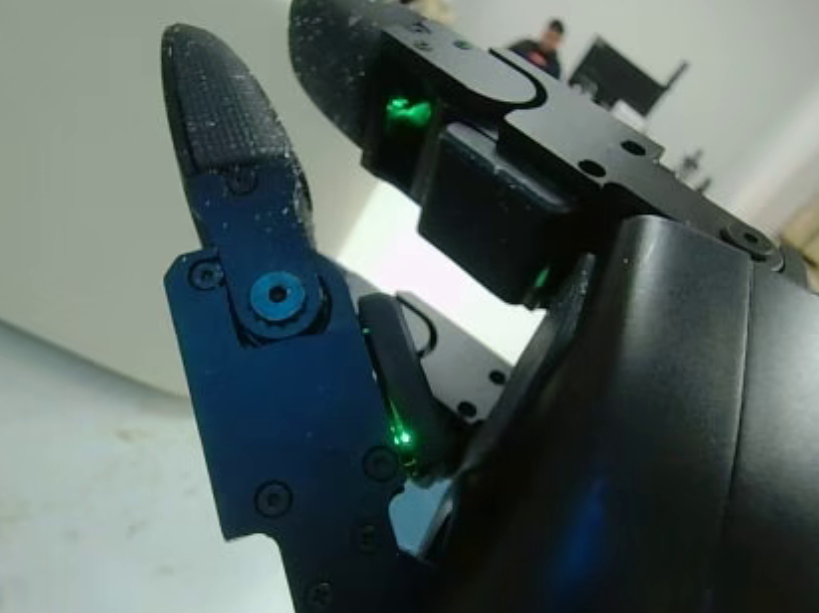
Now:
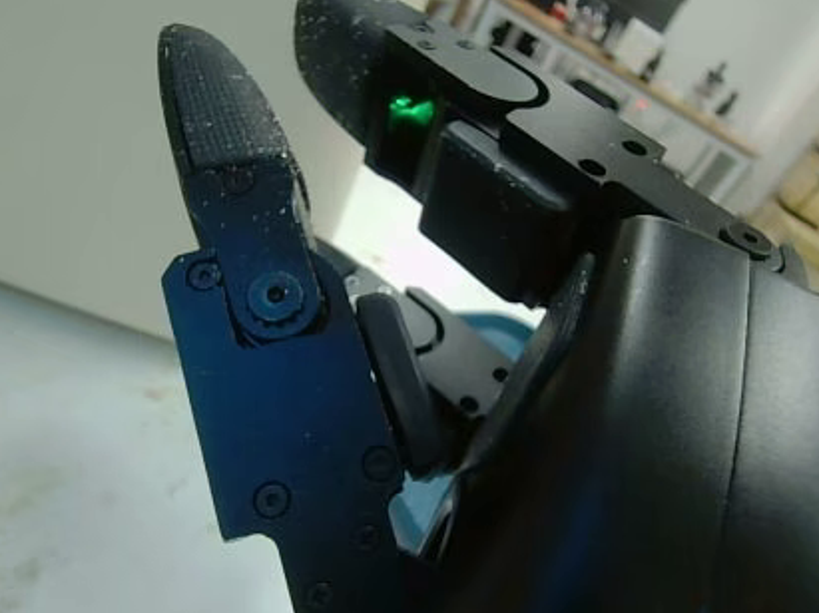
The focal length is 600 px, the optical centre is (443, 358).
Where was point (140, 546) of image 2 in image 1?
[98, 582]
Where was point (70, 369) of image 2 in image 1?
[50, 405]
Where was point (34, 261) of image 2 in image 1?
[30, 302]
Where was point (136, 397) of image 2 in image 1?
[109, 437]
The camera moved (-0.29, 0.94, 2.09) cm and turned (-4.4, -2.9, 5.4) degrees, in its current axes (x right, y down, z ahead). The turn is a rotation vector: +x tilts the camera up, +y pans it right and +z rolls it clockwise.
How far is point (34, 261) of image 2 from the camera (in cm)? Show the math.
In image 1: (30, 302)
Lens distortion: small
Corrected for the turn = (30, 302) rotated by (4.4, 2.9, -5.4) degrees = (65, 295)
Parallax in y = 295 − 261 = 34 px
Pixels from centre = 295 − 358 = -63 px
Depth = (focal length × move down − pixels from centre × move ahead) / parallax = (600 × 0.94 − (-63) × 2.09) / 34 = (564 − (-131.67)) / 34 = 695.67 / 34 = 20.5 cm
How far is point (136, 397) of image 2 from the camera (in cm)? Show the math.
In image 1: (109, 437)
Lens distortion: small
Corrected for the turn = (109, 437) rotated by (4.4, 2.9, -5.4) degrees = (157, 418)
Parallax in x = 157 − 136 = 21 px
Pixels from centre = 157 − 443 = -286 px
Depth = (focal length × move right − pixels from centre × move ahead) / parallax = (600 × (-0.29) − (-286) × 2.09) / 21 = (-174 − (-597.74)) / 21 = 423.74 / 21 = 20.2 cm
